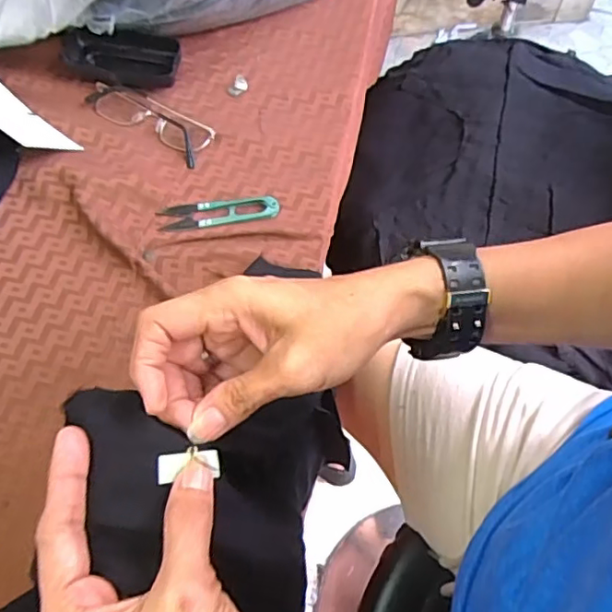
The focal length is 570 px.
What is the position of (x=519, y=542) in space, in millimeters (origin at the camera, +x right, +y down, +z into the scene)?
(148, 164, 394)

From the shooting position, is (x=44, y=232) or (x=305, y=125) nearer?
(x=44, y=232)

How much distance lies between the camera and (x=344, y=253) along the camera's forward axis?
63.4cm

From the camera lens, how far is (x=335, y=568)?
0.951 meters

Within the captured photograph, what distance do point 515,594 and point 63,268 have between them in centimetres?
41.1

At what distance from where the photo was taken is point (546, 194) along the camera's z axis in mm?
611

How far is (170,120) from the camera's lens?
522 mm

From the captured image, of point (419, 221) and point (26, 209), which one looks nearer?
point (26, 209)

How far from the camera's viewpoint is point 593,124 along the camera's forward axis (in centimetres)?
64.9

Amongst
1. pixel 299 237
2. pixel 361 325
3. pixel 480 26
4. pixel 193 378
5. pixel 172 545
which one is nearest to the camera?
pixel 172 545

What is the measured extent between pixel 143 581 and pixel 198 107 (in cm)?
43.0

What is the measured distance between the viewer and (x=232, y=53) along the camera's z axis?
1.889 ft

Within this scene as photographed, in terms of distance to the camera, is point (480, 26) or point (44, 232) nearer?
point (44, 232)

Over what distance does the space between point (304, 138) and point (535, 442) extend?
33.5 centimetres

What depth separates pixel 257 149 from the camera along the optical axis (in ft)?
1.709

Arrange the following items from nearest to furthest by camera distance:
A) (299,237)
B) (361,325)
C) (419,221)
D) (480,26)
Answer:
1. (361,325)
2. (299,237)
3. (419,221)
4. (480,26)

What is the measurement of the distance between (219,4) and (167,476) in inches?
17.33

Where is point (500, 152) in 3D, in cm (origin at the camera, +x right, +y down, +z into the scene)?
(21.7, -17.1, 63.2)

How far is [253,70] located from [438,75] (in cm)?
25.2

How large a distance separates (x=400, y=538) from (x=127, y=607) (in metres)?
0.380

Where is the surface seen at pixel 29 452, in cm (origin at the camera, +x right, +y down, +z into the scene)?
(-19.5, 10.3, 40.0)

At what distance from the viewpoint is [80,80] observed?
555 mm

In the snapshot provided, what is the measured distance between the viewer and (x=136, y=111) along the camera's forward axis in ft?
1.753
